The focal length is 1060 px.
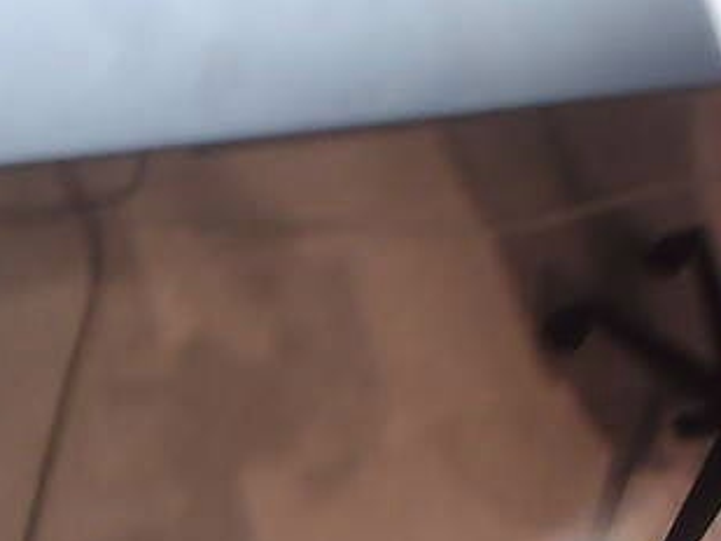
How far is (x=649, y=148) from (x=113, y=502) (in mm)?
1223

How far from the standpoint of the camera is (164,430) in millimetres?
1068

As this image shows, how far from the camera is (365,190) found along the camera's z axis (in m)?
1.40

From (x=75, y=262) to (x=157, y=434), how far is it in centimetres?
19.5

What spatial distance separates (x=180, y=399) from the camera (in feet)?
3.59

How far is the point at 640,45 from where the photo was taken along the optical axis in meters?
0.32

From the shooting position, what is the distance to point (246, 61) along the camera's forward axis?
0.20m

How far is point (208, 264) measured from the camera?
117.1 cm

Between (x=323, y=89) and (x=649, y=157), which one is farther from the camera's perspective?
(x=649, y=157)

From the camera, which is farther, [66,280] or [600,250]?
[600,250]

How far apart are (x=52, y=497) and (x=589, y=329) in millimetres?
914

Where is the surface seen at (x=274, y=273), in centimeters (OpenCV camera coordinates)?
(-10.1, 0.4, 123.8)

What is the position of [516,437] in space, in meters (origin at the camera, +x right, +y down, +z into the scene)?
(0.215, 0.231, 1.483)

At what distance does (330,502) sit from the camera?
1205mm

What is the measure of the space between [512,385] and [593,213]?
0.42m

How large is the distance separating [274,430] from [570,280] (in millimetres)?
684

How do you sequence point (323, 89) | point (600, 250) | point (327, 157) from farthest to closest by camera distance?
point (600, 250), point (327, 157), point (323, 89)

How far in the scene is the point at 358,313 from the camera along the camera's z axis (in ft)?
4.34

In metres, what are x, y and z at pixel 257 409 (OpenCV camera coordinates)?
(-0.114, 0.154, 1.164)

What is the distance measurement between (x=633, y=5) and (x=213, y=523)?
0.86 m

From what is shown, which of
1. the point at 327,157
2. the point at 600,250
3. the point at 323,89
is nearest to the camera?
the point at 323,89

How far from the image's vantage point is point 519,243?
161.6 centimetres
